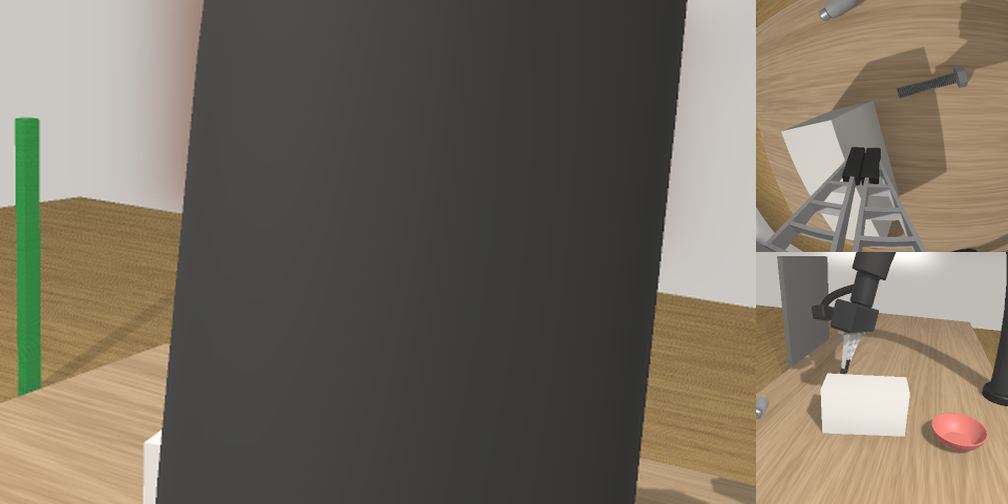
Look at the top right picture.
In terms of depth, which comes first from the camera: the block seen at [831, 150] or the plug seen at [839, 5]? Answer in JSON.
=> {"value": "block"}
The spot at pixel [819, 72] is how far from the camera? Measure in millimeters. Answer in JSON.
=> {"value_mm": 185}
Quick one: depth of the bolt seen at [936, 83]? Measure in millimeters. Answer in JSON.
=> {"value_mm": 139}
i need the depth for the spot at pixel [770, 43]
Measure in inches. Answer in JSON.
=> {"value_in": 7.7}
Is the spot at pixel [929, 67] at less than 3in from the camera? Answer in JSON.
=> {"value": false}
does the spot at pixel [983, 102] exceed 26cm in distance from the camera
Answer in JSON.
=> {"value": false}
